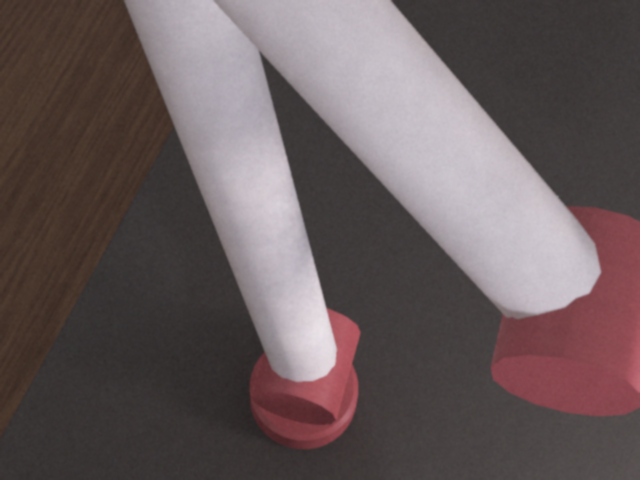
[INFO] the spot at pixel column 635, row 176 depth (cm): 118.1
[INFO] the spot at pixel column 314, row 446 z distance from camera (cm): 105.8
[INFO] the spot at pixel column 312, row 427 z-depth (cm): 103.8
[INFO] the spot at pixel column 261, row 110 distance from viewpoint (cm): 64.4
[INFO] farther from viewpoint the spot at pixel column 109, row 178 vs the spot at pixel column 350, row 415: spot at pixel column 109, row 178
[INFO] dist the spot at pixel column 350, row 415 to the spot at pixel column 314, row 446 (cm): 4.1
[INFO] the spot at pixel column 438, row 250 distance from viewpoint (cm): 114.4
